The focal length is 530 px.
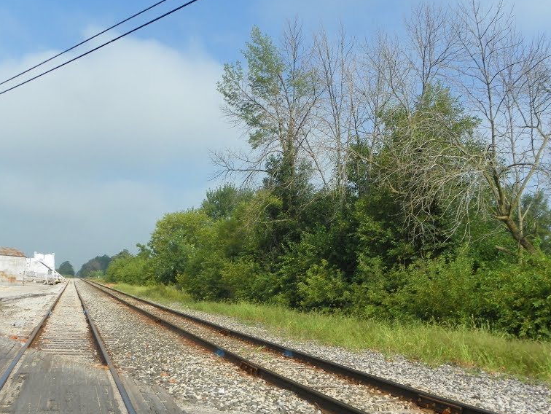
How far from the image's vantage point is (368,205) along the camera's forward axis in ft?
66.8

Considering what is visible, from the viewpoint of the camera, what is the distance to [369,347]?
12082mm

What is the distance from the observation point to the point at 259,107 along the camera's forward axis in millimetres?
27199

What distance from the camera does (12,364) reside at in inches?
342

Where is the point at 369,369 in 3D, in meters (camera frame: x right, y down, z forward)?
(1.67, 2.87, 9.23)

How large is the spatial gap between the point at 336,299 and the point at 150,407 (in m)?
15.1

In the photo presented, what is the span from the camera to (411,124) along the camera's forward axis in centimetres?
1784

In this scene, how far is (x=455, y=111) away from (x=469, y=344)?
1016cm

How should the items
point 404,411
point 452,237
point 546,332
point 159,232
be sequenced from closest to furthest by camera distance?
point 404,411
point 546,332
point 452,237
point 159,232

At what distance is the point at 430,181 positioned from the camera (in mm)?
16471

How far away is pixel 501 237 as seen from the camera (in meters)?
17.8

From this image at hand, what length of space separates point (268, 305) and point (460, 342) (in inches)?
576

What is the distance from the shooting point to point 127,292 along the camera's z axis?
51.9 meters

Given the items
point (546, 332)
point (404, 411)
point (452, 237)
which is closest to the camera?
point (404, 411)

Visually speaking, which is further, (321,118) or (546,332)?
(321,118)

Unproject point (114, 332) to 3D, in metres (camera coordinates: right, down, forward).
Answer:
(-4.74, 3.67, 15.39)

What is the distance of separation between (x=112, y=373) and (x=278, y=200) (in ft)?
60.1

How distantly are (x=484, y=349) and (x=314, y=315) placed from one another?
9.72 meters

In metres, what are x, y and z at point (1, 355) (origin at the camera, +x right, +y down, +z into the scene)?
(-5.18, 2.80, 9.89)

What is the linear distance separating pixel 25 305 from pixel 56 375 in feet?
68.2

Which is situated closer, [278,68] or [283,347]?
[283,347]

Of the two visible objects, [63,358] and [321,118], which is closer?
[63,358]

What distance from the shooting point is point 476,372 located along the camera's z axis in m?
9.10
